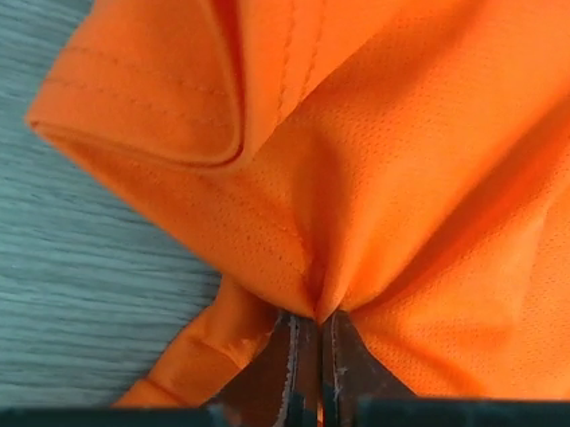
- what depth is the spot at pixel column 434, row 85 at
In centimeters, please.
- That's 12.8 centimeters.
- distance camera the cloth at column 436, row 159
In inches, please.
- The depth is 5.2 inches.
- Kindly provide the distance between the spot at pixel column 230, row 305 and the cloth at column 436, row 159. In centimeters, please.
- Best guess: 6.7 centimeters.
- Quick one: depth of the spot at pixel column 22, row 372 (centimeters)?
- Its depth is about 13.9 centimeters.
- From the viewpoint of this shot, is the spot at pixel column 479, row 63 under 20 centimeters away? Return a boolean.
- True
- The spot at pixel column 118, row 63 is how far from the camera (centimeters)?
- It's 11.8 centimeters away.
